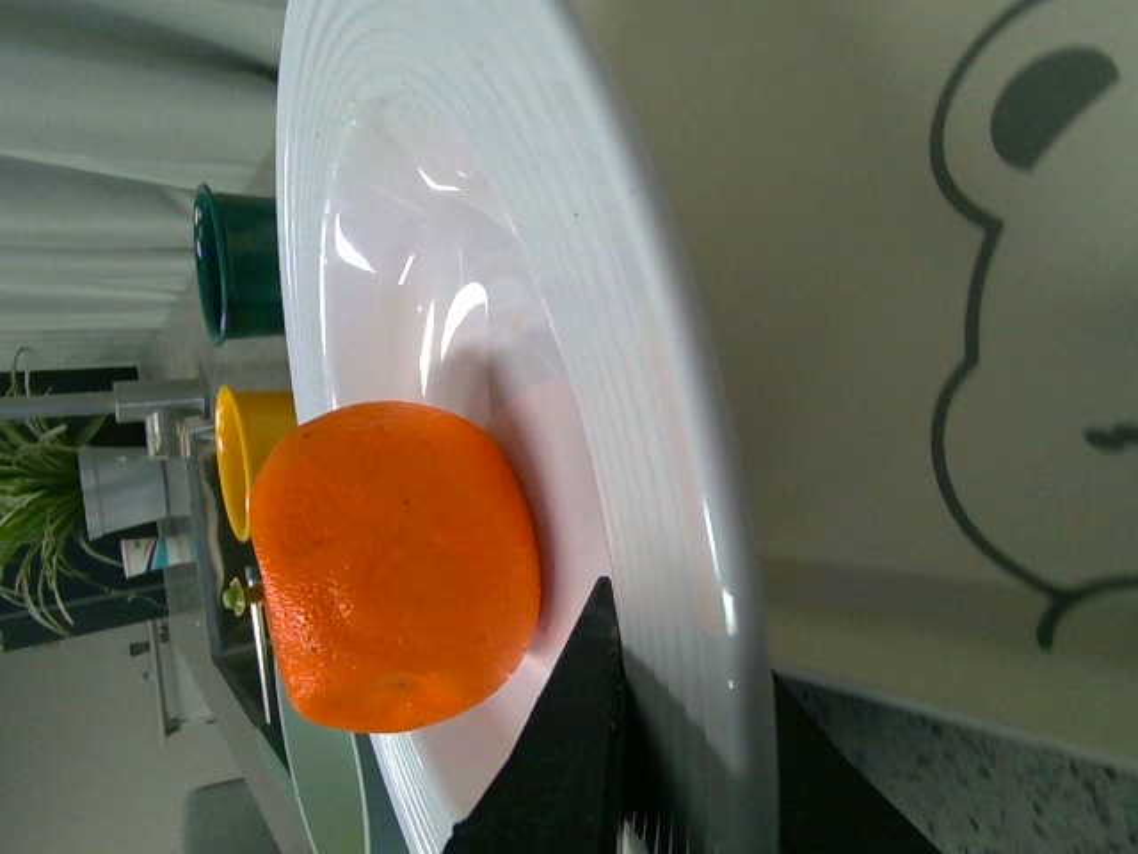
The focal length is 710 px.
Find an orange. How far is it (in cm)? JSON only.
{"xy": [393, 566], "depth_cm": 13.3}
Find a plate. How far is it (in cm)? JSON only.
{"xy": [607, 390], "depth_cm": 6.9}
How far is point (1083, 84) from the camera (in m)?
0.10
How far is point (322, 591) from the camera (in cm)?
13.0
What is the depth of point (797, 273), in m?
0.14
